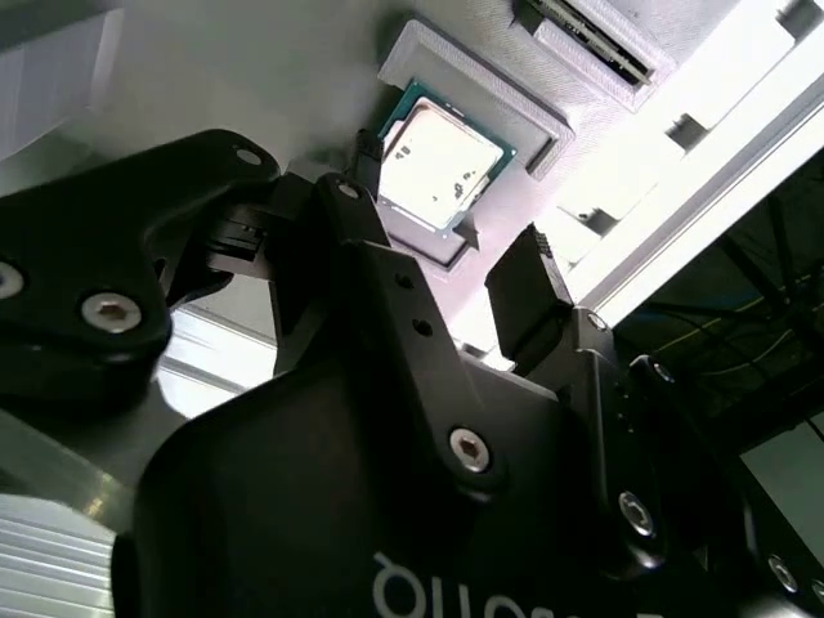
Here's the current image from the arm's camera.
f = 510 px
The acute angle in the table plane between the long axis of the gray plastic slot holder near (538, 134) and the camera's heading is 56°.
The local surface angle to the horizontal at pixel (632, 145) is 0°.
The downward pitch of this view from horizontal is 48°.
